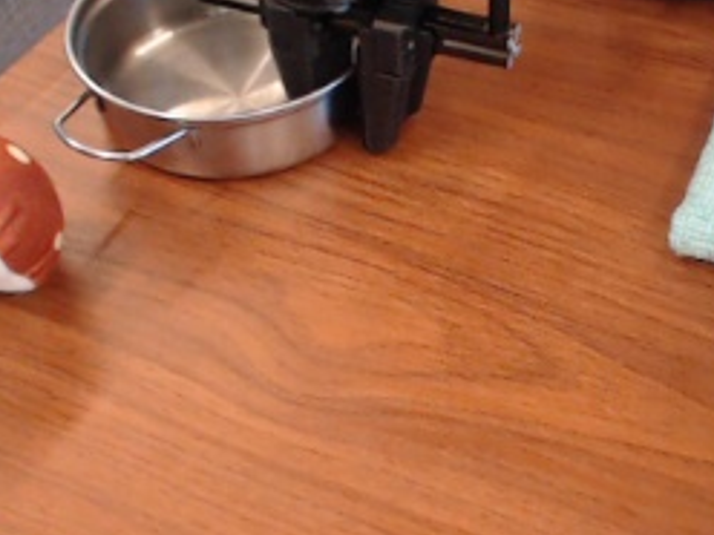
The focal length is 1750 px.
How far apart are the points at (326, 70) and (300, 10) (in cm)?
3.2
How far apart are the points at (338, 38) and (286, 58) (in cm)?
2.5
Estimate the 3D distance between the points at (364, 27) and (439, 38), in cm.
2.4
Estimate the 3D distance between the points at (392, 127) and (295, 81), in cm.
3.3
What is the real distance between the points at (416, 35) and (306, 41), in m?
0.036
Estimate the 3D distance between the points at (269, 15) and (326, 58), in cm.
2.9
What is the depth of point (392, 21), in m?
0.515
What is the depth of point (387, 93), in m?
0.533
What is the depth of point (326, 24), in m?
0.533
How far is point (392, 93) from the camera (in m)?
0.532
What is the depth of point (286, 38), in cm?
52.9
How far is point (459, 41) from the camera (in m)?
0.522
